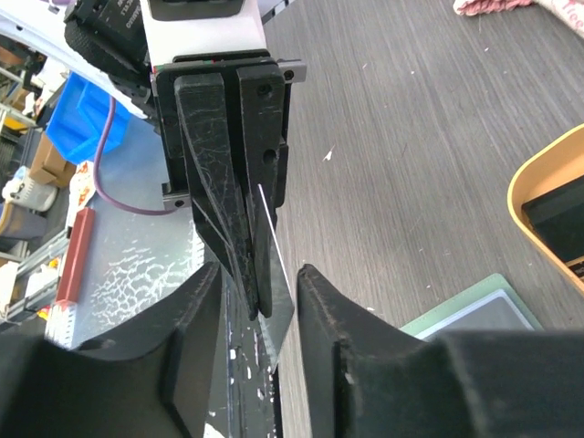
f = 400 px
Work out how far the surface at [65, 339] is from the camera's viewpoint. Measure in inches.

27 in

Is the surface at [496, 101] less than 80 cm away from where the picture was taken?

yes

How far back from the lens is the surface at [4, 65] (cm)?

387 cm

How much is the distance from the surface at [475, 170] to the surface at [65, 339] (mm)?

724 mm

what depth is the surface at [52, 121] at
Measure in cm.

84 cm

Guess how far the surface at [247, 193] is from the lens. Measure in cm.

20 cm

